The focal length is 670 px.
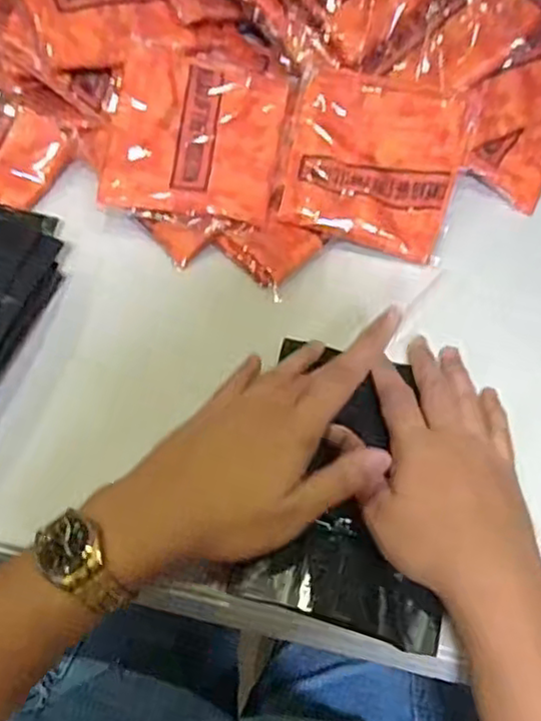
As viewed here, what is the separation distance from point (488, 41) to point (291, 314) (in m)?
0.238

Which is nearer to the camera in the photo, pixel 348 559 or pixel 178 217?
pixel 348 559

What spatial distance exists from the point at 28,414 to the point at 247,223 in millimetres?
214

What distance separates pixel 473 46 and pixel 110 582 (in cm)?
46.5

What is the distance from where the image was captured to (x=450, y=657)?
0.379 meters

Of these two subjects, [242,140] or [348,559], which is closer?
[348,559]

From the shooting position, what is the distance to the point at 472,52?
0.563 m

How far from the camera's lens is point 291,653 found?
1.878 feet

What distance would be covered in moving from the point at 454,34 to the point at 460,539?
0.381m

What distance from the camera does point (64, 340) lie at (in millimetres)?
474

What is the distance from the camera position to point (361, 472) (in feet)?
1.226

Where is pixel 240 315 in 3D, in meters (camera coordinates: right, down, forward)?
(-0.025, -0.026, 0.522)

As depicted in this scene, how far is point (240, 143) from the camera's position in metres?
0.546

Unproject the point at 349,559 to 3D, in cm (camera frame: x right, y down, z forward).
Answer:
(4.6, 12.1, 39.0)

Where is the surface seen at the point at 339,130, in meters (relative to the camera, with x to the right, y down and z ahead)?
(0.047, -0.160, 0.556)

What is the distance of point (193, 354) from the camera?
0.512 meters

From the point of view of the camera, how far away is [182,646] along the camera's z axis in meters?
0.561

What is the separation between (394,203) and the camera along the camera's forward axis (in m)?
0.545

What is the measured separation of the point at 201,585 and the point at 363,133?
0.356 meters

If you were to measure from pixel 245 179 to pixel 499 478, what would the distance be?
285 millimetres
